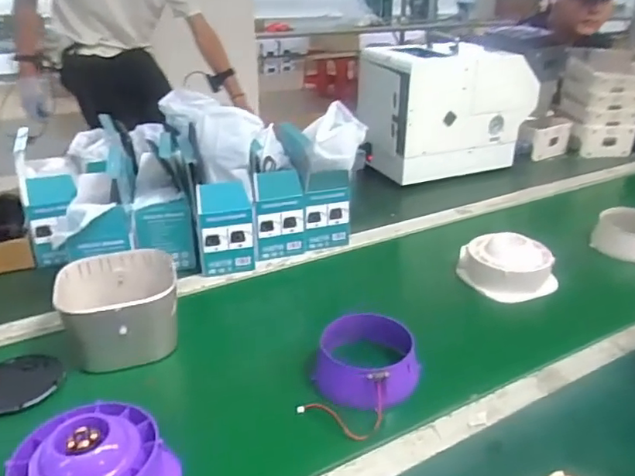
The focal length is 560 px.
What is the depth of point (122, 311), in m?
0.696
